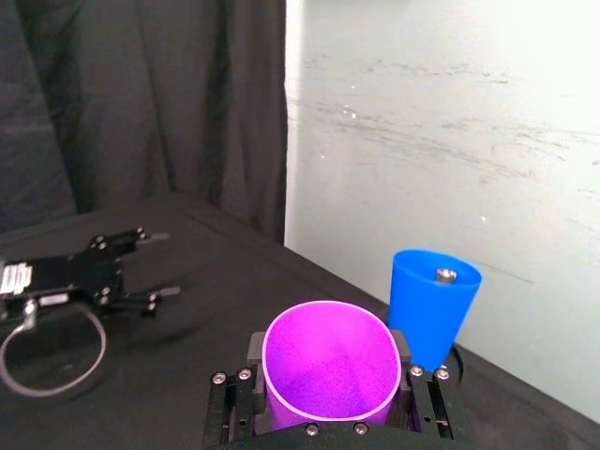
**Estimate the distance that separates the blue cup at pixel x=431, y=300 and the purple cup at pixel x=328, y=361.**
It comes to 10.9 centimeters.

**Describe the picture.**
A gripper holds a purple cup in front of a blue cup on a black-covered surface, with another robot gripper to the left, a dark curtain behind and a scuffed pale wall on the right.

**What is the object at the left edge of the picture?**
It is a black robot gripper with two fingers.

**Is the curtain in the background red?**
No, it's black.

